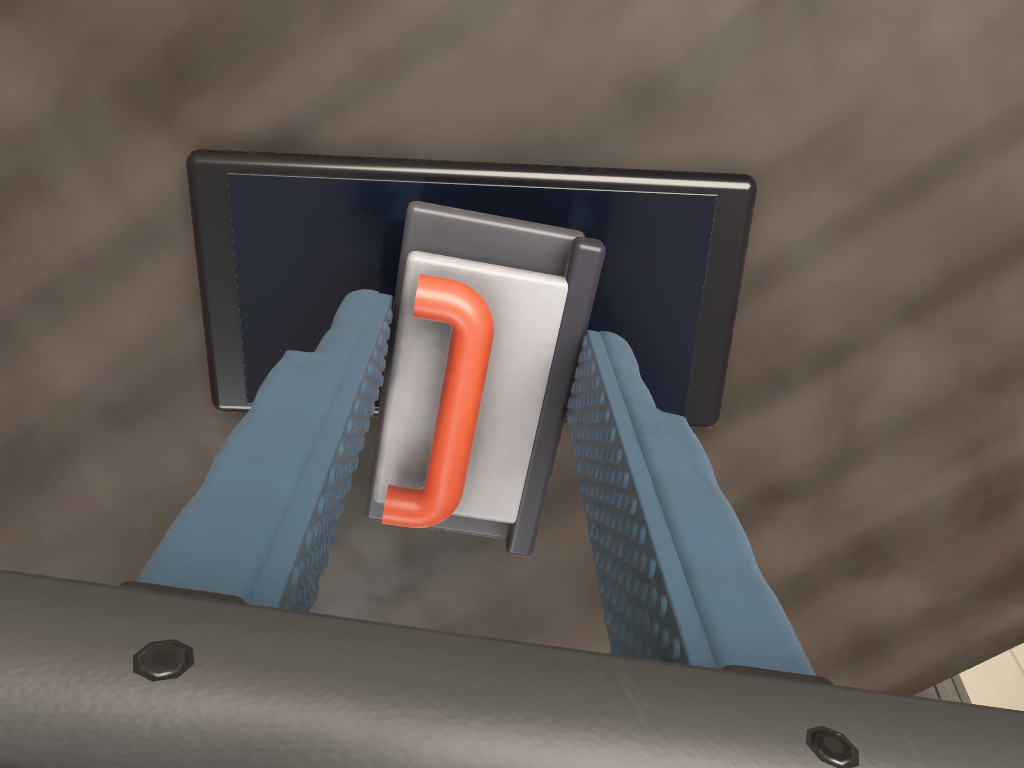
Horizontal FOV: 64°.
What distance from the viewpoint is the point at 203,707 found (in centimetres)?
6.5

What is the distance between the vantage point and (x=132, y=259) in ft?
0.80

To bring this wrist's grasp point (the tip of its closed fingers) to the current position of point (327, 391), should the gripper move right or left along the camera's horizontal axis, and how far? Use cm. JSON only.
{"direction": "left", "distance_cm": 2.5}

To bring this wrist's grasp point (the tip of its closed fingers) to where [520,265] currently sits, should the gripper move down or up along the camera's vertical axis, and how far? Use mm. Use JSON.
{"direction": "up", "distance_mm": 22}

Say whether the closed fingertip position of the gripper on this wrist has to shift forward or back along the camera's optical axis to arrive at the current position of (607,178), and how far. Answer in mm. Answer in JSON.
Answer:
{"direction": "forward", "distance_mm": 22}

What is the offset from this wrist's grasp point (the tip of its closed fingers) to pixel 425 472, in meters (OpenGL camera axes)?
(-0.015, -0.030, -0.009)

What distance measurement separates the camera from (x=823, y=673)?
314mm

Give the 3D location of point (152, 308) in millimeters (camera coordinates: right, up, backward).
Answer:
(-109, 23, -250)

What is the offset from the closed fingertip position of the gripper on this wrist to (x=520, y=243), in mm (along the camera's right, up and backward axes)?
(9, 27, 8)

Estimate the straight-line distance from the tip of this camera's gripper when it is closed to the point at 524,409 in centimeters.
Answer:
1.7

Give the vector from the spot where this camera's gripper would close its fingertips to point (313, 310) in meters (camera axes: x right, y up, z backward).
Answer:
(-0.051, 0.014, -0.033)

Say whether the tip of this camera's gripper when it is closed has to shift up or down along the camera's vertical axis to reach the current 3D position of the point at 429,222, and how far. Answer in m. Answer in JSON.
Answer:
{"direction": "up", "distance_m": 0.032}

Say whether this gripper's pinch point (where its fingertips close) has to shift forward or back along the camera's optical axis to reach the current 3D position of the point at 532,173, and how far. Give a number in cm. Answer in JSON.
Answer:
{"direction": "forward", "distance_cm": 2.1}

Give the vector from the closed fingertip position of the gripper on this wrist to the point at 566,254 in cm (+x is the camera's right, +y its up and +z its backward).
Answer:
(2.1, 2.4, 0.7)

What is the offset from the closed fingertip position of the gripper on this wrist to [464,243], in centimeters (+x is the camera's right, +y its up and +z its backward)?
(-0.4, 2.7, 0.8)

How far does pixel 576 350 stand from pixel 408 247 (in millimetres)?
48

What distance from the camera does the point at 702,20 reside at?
22.1cm

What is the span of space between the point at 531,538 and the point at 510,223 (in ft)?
0.28

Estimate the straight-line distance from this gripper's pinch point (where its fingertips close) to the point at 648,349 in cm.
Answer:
6.4
